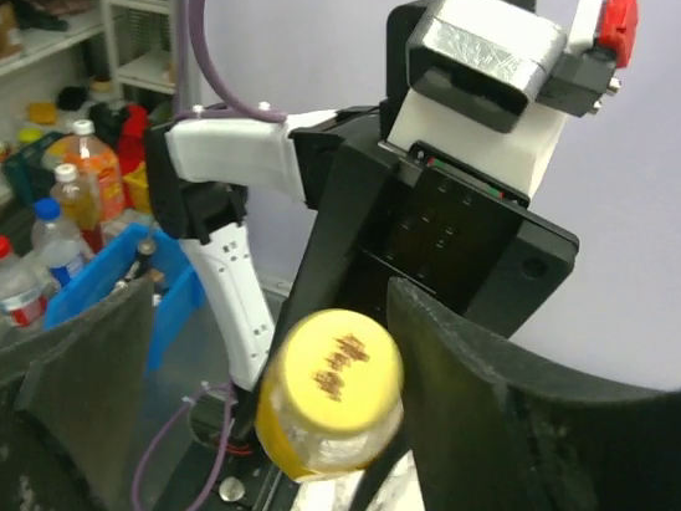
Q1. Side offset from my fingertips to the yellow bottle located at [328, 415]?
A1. 14 mm to the right.

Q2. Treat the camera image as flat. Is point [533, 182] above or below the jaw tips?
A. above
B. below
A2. A

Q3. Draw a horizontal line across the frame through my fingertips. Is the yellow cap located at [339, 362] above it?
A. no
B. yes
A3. A

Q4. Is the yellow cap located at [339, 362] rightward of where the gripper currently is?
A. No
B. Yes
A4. B

